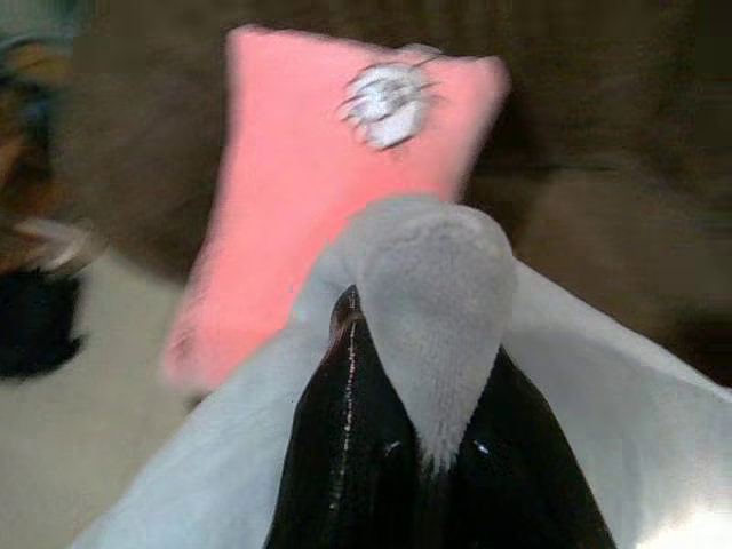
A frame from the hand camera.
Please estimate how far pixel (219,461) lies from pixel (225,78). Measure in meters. Estimated: 0.483 meters.
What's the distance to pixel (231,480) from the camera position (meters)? It's roughly 0.081 meters from the lens.
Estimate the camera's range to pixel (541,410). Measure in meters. Estimated at 0.060 meters.
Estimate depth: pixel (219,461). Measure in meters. Approximately 0.084 meters.
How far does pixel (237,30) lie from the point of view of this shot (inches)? Approximately 18.5 inches.
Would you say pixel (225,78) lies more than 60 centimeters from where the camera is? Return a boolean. false
